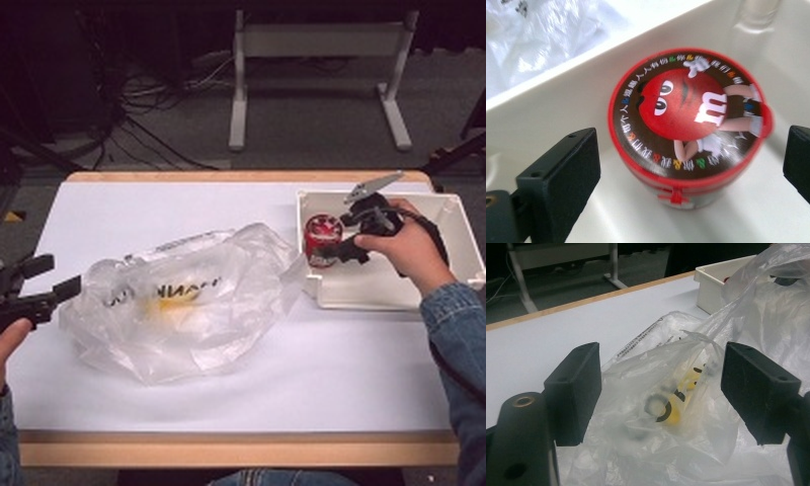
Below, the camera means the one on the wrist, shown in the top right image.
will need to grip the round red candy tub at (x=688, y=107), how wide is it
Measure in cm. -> 6.4 centimeters.
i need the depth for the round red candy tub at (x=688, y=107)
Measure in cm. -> 8.8 centimeters.
